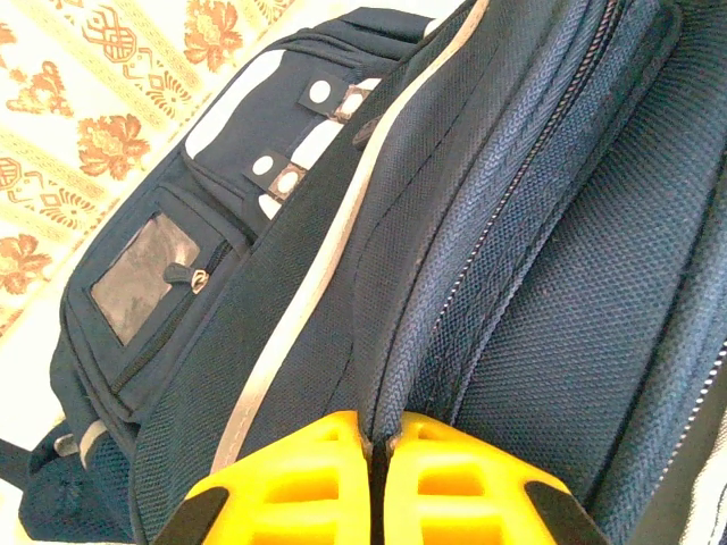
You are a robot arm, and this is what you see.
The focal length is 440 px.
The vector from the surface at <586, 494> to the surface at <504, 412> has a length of 0.019 m.
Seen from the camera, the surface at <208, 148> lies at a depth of 0.302 m.
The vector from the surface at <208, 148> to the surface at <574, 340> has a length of 0.280 m.
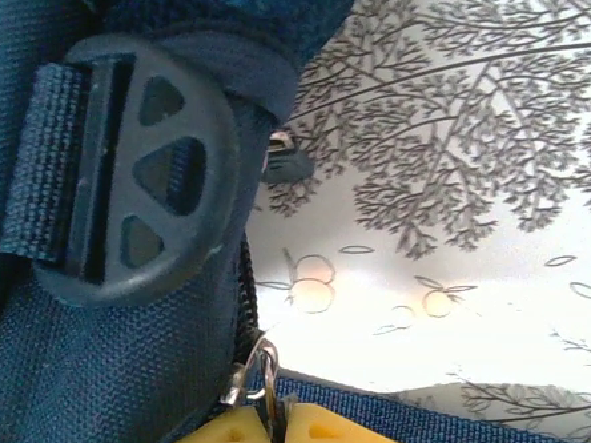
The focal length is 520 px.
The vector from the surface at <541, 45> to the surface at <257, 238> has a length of 0.078 m.
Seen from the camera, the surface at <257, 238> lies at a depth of 0.132 m.
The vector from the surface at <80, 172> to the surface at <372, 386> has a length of 0.090 m.
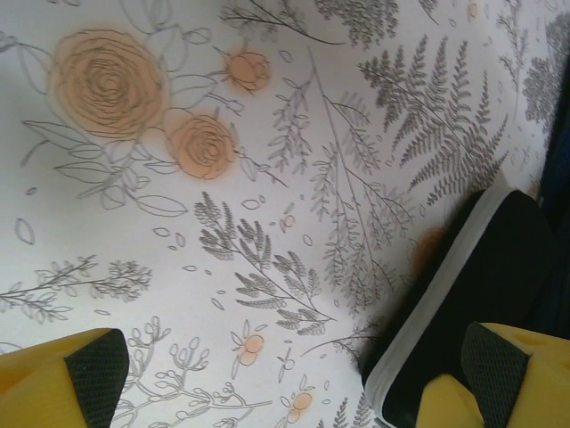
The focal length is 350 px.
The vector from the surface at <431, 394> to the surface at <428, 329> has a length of 0.050 m.
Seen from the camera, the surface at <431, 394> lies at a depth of 0.158 m.
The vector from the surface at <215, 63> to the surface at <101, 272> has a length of 0.098 m.
